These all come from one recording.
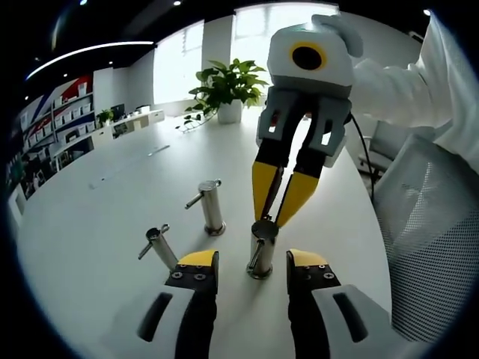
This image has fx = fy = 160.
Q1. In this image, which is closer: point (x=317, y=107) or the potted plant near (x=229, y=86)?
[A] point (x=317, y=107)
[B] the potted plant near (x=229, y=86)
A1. [A]

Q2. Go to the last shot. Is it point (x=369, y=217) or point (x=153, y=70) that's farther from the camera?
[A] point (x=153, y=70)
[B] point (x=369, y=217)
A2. [A]

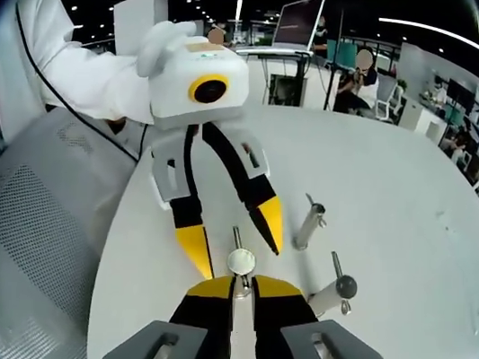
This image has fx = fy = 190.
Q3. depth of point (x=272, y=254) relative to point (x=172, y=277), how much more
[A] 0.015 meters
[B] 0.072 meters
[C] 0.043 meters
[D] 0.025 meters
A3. [D]

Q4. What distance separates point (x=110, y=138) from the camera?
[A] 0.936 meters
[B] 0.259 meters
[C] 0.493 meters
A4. [B]

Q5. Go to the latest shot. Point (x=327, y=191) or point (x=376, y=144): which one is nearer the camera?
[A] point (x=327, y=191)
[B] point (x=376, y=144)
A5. [A]

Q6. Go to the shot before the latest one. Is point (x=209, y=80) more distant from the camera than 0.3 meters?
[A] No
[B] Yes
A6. [B]

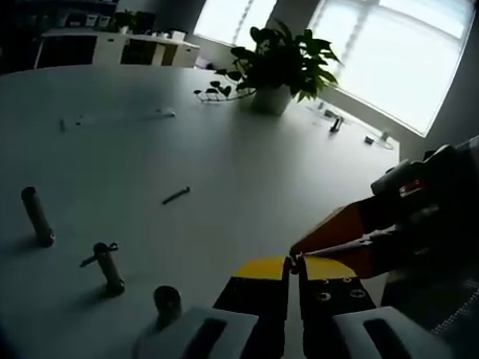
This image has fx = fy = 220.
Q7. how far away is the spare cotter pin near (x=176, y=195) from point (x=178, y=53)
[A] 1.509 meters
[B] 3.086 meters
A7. [B]

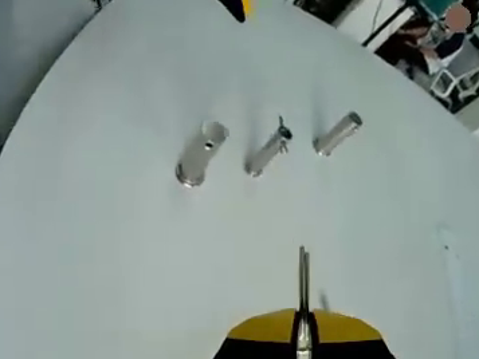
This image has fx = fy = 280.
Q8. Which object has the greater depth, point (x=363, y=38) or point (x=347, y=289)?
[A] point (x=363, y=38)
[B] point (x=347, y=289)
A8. [A]

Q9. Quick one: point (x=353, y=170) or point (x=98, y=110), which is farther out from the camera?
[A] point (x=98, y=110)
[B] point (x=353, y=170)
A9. [B]

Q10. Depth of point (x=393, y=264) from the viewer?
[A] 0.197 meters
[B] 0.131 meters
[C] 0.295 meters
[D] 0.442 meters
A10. [C]

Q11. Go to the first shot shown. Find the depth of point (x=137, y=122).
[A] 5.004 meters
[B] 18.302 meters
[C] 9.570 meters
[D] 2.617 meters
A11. [D]

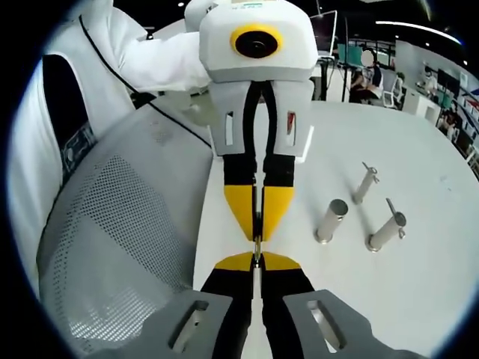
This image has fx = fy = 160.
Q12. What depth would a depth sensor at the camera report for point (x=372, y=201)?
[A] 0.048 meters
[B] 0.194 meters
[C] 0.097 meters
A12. [B]

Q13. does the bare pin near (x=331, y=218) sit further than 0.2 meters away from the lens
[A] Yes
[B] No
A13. [B]

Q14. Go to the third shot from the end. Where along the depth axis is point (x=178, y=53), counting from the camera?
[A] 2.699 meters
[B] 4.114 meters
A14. [A]

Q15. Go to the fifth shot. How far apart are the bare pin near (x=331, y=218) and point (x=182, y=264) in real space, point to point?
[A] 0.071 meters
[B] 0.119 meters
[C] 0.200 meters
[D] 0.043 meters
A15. [C]

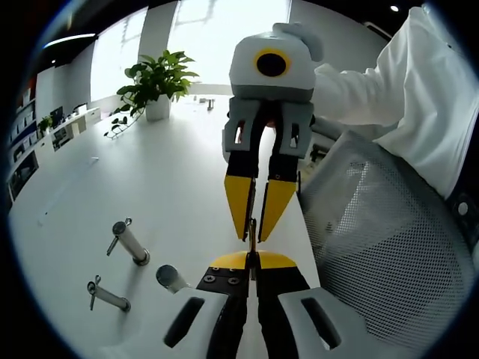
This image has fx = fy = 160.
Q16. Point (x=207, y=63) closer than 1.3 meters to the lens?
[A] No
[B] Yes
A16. [A]

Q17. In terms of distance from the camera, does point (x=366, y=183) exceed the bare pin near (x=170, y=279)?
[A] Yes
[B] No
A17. [A]

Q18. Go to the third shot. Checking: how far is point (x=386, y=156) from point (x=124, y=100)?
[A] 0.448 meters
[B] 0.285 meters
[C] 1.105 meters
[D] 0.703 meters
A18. [C]

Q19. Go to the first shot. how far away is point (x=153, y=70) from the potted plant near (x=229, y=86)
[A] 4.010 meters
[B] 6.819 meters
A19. [A]

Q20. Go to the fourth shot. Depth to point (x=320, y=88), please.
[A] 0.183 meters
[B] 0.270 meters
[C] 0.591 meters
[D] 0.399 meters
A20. [D]

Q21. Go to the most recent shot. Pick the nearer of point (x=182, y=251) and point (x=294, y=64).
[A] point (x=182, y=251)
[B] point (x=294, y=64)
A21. [B]

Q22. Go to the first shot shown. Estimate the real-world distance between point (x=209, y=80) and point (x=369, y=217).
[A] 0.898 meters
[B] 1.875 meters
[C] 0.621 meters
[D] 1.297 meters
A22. [A]

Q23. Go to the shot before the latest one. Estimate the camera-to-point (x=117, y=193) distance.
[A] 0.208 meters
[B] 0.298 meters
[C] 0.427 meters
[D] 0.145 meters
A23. [D]

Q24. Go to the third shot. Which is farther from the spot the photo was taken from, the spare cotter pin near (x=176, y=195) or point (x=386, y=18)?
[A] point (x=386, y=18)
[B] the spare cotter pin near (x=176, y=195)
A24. [A]

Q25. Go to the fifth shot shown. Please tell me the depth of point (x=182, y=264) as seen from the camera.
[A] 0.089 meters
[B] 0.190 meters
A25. [B]

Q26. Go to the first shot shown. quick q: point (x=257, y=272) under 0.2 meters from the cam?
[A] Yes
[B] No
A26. [A]

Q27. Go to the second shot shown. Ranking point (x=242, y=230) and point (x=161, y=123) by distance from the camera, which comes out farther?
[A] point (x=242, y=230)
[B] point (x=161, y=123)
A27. [A]

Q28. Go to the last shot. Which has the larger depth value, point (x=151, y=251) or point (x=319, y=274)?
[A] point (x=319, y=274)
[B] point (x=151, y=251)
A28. [A]

